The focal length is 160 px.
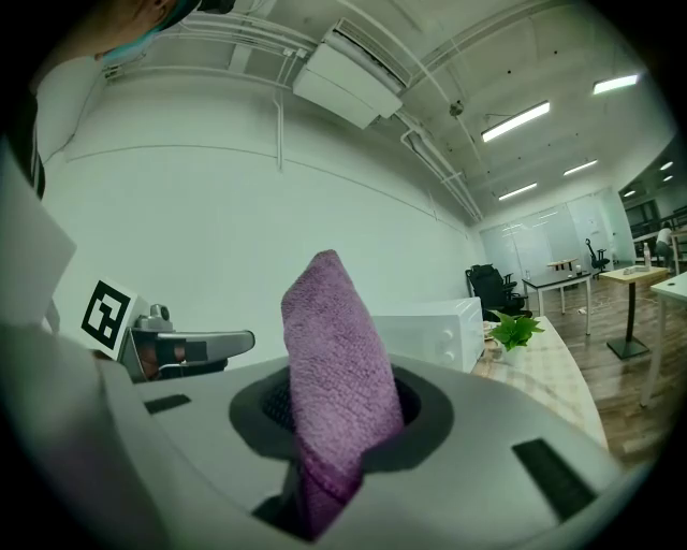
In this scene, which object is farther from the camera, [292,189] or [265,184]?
[292,189]

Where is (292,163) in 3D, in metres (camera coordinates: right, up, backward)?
(-0.373, 0.812, -1.045)

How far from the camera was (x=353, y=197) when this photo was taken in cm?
135.2

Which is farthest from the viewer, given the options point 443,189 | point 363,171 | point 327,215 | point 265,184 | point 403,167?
point 443,189

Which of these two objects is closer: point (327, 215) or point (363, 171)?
point (327, 215)

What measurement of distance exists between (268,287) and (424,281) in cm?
166.8

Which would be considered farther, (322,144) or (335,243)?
(322,144)

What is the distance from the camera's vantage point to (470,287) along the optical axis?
305.8cm

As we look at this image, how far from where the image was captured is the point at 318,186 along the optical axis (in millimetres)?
1141

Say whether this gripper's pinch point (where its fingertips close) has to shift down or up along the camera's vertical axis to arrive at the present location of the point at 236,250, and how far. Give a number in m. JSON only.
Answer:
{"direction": "up", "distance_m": 0.166}

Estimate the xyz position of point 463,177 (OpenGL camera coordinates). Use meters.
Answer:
(3.025, 2.397, -3.179)

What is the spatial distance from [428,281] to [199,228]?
85.44 inches

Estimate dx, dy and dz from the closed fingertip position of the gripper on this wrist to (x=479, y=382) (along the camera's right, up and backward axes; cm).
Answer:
(6.5, 0.6, 5.7)

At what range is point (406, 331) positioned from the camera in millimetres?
614

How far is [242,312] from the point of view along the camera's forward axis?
69.6cm

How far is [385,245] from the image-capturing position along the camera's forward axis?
1475 millimetres

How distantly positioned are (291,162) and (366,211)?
74.7 centimetres

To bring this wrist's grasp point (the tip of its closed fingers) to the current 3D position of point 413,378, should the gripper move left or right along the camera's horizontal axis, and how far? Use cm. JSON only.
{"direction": "right", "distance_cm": 4.1}

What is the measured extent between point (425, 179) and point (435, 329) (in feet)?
10.778

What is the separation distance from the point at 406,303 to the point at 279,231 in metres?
1.254

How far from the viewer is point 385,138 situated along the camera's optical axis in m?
2.022

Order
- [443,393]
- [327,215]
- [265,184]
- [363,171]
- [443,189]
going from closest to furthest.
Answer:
[443,393]
[265,184]
[327,215]
[363,171]
[443,189]

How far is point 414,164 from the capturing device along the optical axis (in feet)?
8.530

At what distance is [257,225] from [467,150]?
4.306 metres

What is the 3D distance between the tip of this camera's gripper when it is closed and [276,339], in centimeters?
79.0

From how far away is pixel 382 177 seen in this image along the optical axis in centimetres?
174.1

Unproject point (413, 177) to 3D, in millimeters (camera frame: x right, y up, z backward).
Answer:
(1190, 1598, -2368)
